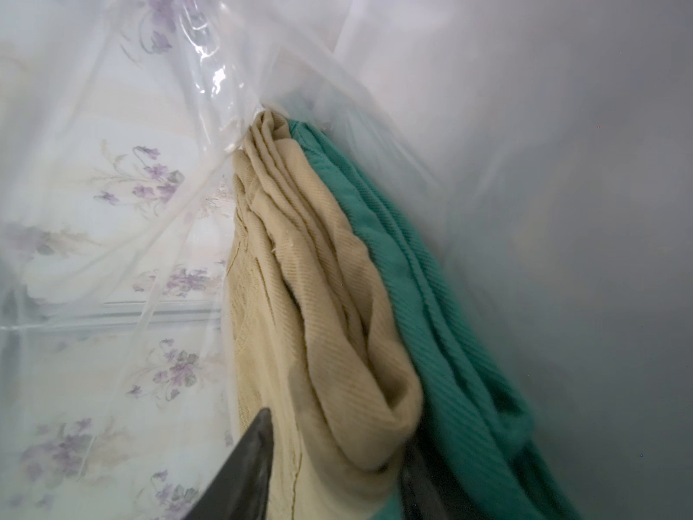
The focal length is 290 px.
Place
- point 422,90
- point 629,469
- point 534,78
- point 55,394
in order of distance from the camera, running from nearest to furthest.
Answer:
point 629,469, point 534,78, point 422,90, point 55,394

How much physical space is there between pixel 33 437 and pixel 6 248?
28.3 centimetres

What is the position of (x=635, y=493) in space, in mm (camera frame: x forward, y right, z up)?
(73, 68, -51)

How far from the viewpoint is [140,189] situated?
35.2cm

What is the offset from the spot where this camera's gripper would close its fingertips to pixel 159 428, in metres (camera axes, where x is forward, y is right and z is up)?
(0.411, -0.334, -0.234)

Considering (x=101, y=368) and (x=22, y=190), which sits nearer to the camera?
(x=22, y=190)

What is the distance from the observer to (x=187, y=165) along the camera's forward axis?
0.340 m

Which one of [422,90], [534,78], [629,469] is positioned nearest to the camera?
[629,469]

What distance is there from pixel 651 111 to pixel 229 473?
128 mm

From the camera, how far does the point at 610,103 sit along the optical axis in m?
0.079

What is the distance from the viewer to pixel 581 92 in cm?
8.5

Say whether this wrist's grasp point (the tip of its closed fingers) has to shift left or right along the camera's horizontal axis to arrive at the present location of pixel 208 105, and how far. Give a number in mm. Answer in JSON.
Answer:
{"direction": "left", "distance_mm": 136}

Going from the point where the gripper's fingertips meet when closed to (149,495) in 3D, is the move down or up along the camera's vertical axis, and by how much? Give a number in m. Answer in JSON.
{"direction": "down", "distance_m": 0.313}

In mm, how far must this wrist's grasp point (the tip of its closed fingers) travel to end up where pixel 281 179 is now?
101

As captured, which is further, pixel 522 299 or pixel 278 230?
pixel 278 230

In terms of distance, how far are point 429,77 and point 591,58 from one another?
0.218ft

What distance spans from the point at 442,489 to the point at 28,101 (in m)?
0.406

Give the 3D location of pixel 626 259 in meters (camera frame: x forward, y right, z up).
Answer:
(0.076, 0.068, 0.000)

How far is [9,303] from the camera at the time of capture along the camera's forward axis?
0.432 m

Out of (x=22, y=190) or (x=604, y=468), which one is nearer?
(x=604, y=468)

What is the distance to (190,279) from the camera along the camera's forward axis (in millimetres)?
531

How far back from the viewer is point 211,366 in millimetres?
588

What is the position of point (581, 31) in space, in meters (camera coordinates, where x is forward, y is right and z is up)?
(0.085, 0.065, 0.059)

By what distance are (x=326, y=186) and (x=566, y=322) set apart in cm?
9.5

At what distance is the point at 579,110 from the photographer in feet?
0.279

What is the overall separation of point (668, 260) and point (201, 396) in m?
0.655

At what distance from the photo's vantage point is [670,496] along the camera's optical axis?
0.226 feet
